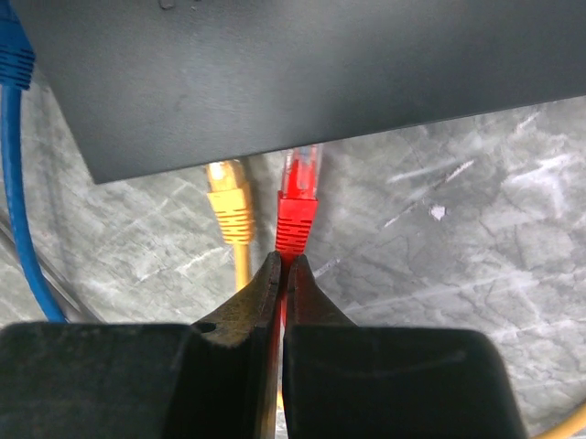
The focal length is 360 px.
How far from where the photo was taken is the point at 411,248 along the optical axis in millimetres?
145

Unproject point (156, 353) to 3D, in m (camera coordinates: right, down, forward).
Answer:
(-0.013, 0.012, 0.033)

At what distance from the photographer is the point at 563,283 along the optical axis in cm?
14.2

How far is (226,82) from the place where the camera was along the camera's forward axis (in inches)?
3.92

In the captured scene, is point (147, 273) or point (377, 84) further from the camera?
point (147, 273)

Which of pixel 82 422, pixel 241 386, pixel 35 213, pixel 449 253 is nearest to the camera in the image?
pixel 82 422

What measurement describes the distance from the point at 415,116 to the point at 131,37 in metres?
0.081

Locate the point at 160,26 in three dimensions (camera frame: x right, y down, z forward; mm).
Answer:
(-37, -51, 95)

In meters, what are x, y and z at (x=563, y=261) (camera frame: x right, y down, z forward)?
(0.102, 0.017, 0.138)

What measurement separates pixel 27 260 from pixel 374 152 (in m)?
0.151

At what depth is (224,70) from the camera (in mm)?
98

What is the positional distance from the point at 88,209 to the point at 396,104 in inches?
5.45

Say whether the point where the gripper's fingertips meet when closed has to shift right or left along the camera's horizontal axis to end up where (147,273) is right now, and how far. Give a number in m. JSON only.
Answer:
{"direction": "left", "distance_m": 0.067}

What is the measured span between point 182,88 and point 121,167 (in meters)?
0.034

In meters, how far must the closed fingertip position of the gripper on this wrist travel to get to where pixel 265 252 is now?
0.012

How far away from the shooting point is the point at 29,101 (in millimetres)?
142

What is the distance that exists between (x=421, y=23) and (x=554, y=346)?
14.6cm

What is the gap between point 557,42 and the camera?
0.088 m

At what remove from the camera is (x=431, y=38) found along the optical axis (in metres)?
0.092

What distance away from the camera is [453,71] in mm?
94

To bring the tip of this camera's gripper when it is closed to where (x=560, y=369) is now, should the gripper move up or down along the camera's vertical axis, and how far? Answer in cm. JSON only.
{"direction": "down", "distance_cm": 5.0}

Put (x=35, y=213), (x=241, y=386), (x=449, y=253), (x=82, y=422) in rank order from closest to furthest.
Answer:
(x=82, y=422) → (x=241, y=386) → (x=449, y=253) → (x=35, y=213)

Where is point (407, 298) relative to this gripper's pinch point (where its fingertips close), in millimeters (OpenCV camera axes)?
(52, 16, 6)

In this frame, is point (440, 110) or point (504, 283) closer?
point (440, 110)

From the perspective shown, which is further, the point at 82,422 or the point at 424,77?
the point at 424,77

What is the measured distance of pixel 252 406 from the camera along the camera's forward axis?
6.3 centimetres

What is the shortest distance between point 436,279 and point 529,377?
0.069 meters
